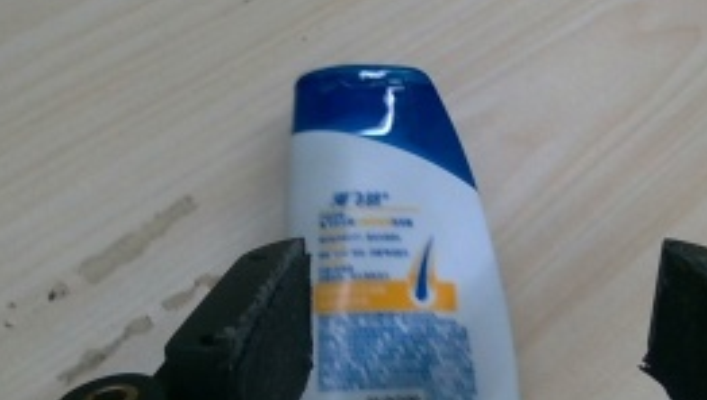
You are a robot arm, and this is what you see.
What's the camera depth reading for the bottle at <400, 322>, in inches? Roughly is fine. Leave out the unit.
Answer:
5
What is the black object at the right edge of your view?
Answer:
One of your gripper's fingers
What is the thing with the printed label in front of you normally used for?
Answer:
Holding a liquid product, likely shampoo
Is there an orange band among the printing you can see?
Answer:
Yes, there is.
